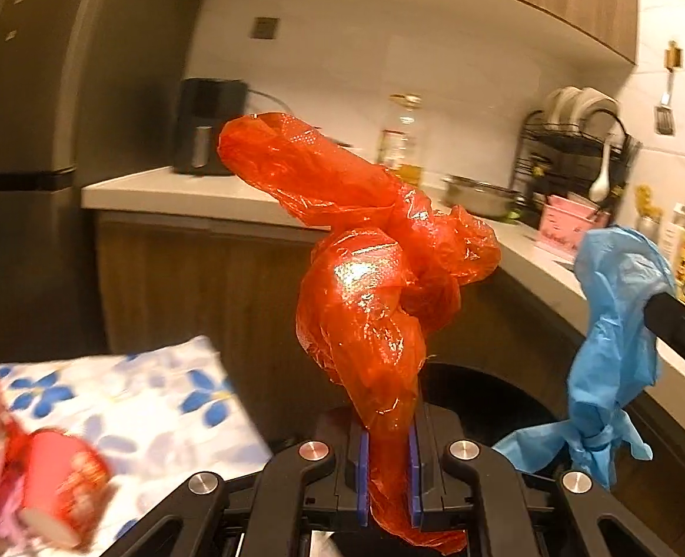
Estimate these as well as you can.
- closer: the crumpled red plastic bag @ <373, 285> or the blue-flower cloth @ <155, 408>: crumpled red plastic bag
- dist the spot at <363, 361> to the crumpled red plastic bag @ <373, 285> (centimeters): 2
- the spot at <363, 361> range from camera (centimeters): 9
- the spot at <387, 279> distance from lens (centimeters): 10
